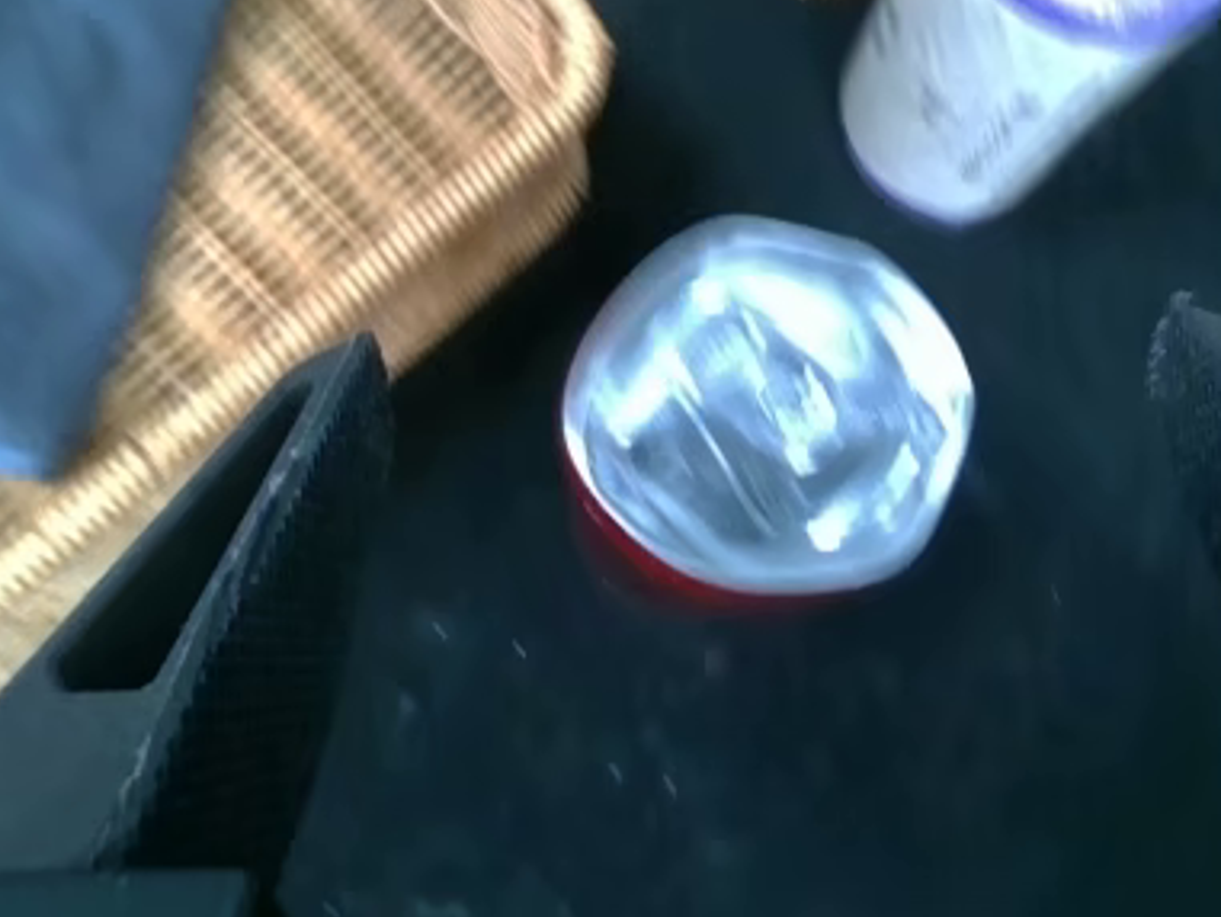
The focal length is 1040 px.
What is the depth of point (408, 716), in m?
0.263
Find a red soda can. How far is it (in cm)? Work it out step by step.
Position in the image: (764, 415)
Opposite edges: (578, 347), (955, 473)
Apparent span = sqrt((955 - 578)^2 + (473 - 347)^2) = 397 px
Physical span ≈ 5.6 cm
Depth = focal length * physical span / apparent span = 1040 * 5.6 / 397 = 14.7 cm
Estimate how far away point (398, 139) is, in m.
0.292
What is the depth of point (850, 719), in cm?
27.6
